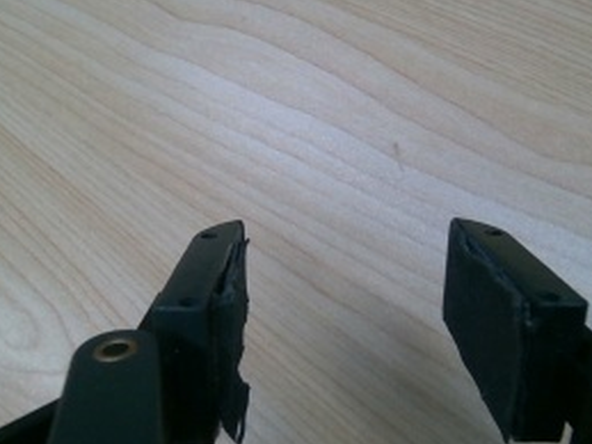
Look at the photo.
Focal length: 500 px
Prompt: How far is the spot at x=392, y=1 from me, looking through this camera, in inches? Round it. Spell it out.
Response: seven inches

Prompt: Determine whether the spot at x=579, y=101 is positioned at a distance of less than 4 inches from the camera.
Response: no

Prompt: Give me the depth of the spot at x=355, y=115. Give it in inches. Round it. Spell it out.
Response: six inches

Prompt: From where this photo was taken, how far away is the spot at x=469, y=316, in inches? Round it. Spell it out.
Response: three inches

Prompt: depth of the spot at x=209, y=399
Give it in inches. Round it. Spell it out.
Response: three inches

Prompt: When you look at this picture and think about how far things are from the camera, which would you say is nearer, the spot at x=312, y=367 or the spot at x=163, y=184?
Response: the spot at x=312, y=367

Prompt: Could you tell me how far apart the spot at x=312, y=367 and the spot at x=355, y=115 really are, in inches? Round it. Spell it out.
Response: three inches

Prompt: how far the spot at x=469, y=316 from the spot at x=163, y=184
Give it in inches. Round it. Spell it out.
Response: four inches

